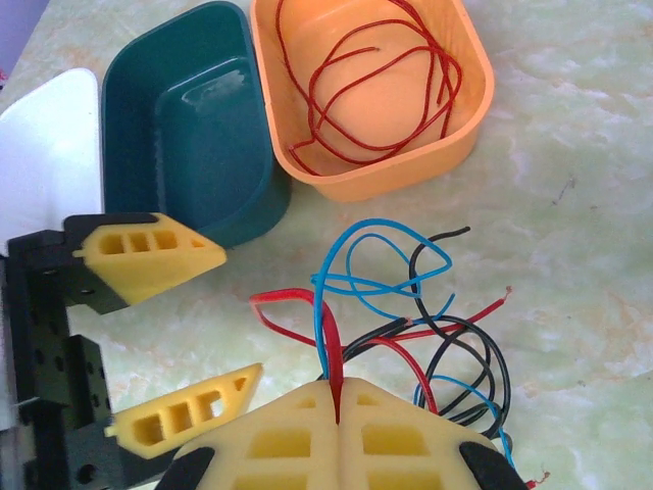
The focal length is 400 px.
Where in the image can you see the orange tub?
(469, 113)

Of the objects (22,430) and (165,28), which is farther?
(165,28)

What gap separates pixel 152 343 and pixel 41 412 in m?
0.221

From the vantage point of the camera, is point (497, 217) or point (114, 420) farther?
point (497, 217)

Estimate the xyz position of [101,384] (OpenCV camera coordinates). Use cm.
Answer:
(-11.1, 6.8, 19.2)

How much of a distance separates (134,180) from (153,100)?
0.116 m

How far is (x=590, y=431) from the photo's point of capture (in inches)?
9.56

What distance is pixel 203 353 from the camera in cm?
34.3

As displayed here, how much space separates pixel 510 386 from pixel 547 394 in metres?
0.022

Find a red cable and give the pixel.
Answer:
(330, 337)

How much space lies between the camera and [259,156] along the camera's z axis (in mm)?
382

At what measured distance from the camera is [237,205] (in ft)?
1.228

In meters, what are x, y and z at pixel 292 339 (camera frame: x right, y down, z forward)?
(-0.030, 0.076, 0.322)

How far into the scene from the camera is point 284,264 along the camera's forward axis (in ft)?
1.131

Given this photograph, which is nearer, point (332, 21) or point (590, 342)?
point (590, 342)

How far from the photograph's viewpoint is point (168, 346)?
35.6cm

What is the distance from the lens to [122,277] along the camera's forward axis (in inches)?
7.34

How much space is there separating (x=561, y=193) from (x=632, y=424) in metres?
0.156

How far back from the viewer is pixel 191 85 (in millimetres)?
443
